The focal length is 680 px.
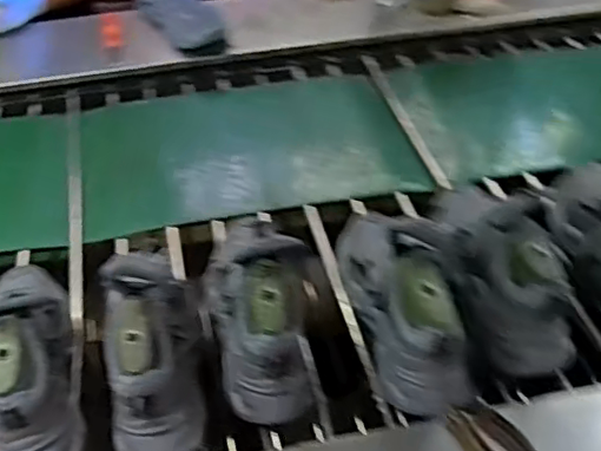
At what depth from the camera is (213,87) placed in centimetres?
136.5

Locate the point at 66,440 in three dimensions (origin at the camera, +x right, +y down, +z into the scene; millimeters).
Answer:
(-249, 229, 693)

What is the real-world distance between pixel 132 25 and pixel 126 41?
0.057 meters

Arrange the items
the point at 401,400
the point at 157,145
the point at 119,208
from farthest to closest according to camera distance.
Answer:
1. the point at 157,145
2. the point at 119,208
3. the point at 401,400

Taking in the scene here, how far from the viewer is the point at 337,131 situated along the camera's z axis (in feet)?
4.058

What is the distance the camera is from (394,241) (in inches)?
32.47

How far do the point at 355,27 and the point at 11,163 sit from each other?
818 millimetres

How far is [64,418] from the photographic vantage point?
0.684 metres

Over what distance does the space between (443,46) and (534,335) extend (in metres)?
0.859

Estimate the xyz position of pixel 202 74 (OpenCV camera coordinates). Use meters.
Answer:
(-0.200, -0.300, 1.376)

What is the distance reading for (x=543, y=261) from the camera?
0.793m

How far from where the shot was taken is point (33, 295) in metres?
0.702

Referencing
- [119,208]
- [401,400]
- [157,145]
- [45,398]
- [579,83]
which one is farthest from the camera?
[579,83]

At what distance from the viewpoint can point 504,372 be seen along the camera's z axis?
2.712ft

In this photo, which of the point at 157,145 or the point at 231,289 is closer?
the point at 231,289

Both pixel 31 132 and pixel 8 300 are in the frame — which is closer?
pixel 8 300

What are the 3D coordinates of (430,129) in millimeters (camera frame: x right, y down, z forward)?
(242, -179, 1335)

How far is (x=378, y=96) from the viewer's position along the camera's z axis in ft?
4.260

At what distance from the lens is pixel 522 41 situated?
1.559 m

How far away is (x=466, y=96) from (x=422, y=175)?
39.0cm

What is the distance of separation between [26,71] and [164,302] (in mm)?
1000

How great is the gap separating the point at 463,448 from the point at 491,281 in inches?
8.49

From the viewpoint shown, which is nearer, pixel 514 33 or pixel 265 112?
pixel 265 112
